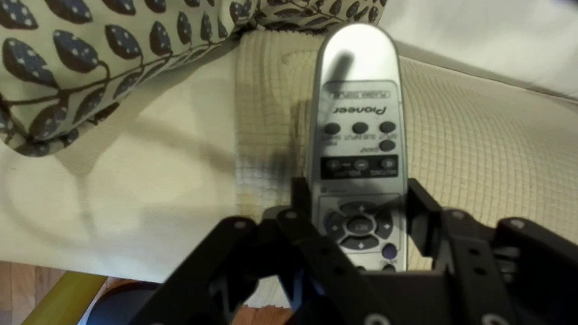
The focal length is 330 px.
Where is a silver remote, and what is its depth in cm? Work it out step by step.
Position in the image: (360, 145)
Edge pixels: (310, 147), (406, 147)
Apparent size = 406 - 310 = 96 px
True size ≈ 4.3 cm
Depth = focal length · true size / apparent size = 330 · 4.3 / 96 = 14.8 cm
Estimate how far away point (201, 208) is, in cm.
21.2
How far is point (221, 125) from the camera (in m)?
0.215
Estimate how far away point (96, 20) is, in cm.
14.8
